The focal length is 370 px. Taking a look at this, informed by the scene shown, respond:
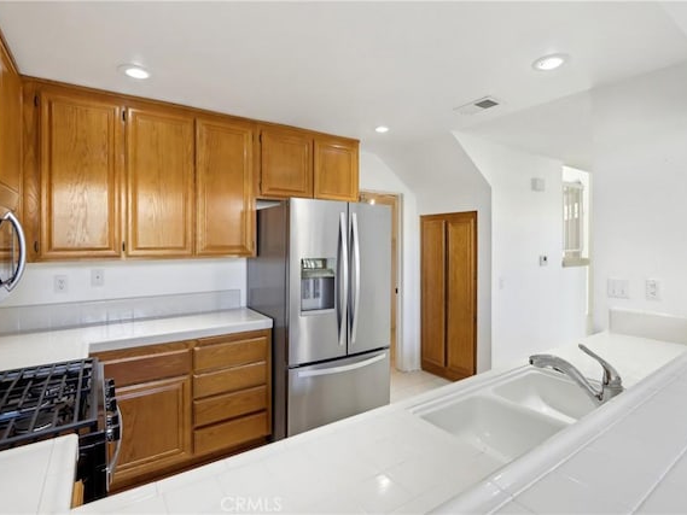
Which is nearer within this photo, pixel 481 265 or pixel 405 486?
pixel 405 486

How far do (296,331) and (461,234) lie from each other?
81.0 inches

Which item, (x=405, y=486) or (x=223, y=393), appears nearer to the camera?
(x=405, y=486)

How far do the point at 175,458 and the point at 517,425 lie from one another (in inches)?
75.5

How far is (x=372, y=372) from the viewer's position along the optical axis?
2676 millimetres

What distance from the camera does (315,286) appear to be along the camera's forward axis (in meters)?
2.47

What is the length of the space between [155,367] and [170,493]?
1571mm

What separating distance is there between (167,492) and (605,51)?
7.52 ft

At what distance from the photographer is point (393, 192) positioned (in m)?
3.86

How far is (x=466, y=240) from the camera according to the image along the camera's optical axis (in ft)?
11.6

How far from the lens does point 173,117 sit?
2.40m

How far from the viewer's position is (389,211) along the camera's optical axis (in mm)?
2753

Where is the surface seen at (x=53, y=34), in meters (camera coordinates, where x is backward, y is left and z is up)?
(-1.61, 1.24, 0.96)

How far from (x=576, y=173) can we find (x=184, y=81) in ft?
16.7

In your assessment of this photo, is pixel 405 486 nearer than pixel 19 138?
Yes

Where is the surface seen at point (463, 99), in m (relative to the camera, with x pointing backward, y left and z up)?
(-2.29, -0.76, 1.00)

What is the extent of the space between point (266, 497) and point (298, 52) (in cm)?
176

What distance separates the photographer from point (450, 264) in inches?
147

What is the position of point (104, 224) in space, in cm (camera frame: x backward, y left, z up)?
(-223, 141, 19)

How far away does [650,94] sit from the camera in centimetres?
188

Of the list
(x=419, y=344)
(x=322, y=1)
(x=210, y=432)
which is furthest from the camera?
(x=419, y=344)

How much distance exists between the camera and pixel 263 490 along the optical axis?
0.70 metres

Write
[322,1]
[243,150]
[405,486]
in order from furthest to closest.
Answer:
[243,150]
[322,1]
[405,486]
